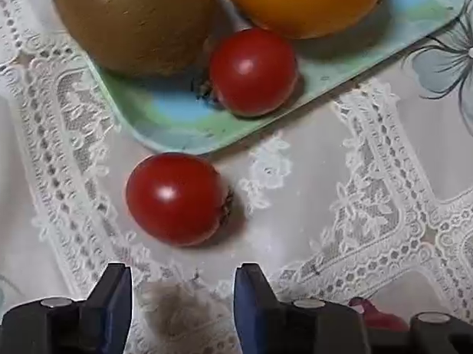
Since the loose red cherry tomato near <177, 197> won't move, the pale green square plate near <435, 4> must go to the left in the image to meet it.
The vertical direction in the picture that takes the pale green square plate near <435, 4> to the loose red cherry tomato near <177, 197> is down.
